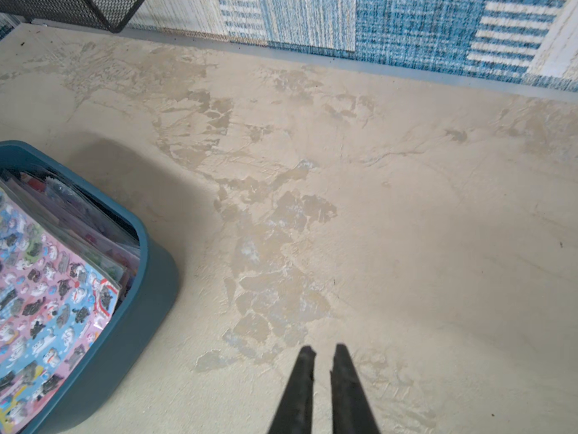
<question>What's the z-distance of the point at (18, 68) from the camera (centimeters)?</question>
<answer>Approximately 48.7 centimeters.</answer>
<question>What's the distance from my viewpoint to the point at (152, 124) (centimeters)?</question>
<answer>Approximately 37.7 centimeters.</answer>
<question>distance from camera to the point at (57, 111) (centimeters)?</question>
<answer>Approximately 42.3 centimeters.</answer>
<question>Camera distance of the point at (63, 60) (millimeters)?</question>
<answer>Approximately 476 millimeters.</answer>
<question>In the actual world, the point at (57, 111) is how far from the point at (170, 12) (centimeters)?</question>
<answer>Approximately 20.8 centimeters.</answer>
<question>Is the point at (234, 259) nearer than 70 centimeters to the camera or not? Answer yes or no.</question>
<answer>Yes.</answer>
